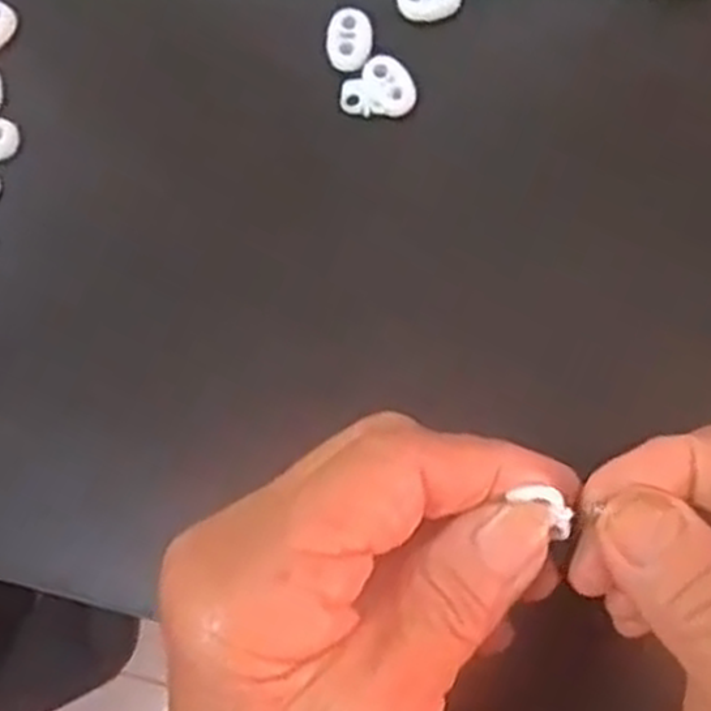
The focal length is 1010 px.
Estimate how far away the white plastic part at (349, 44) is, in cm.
35.5
